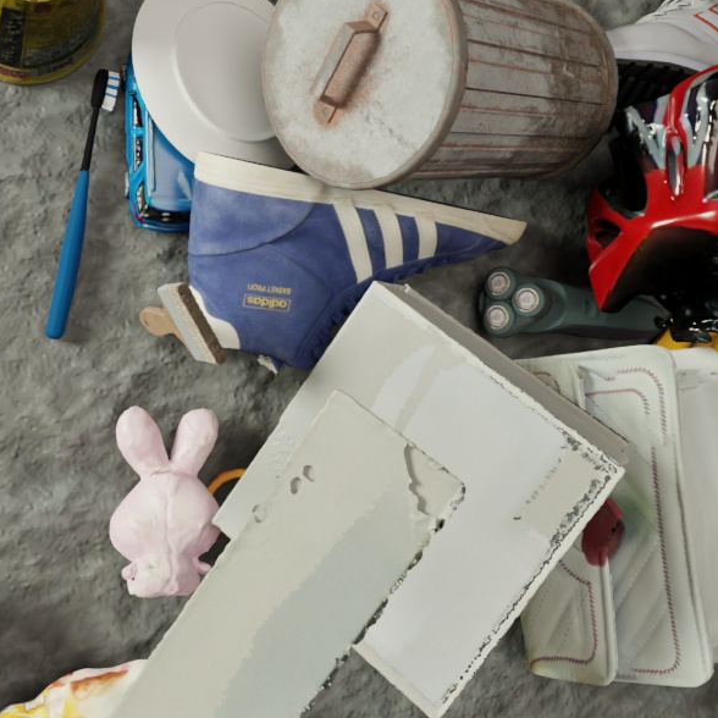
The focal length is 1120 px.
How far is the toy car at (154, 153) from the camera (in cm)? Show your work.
Edge pixels: (129, 54), (135, 224)
True size parallel to the image plane ~ 10.4 cm
Apparent size = sqrt((135 - 129)**2 + (224 - 54)**2) = 170 px
Depth = focal length * true size / apparent size = 1120 * 10.4 / 170 = 68.5 cm
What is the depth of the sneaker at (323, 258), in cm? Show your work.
Edge pixels: (194, 163), (523, 233)
True size parallel to the image plane ~ 20.6 cm
Apparent size = sqrt((523 - 194)**2 + (233 - 163)**2) = 336 px
Depth = focal length * true size / apparent size = 1120 * 20.6 / 336 = 68.7 cm
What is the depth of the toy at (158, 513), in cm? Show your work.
Edge pixels: (141, 407), (140, 598)
True size parallel to the image plane ~ 11.0 cm
Apparent size = sqrt((141 - 140)**2 + (598 - 407)**2) = 191 px
Depth = focal length * true size / apparent size = 1120 * 11.0 / 191 = 64.5 cm
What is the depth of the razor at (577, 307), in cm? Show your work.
Edge pixels: (479, 290), (662, 331)
True size parallel to the image plane ~ 12.7 cm
Apparent size = sqrt((662 - 479)**2 + (331 - 290)**2) = 188 px
Depth = focal length * true size / apparent size = 1120 * 12.7 / 188 = 75.7 cm
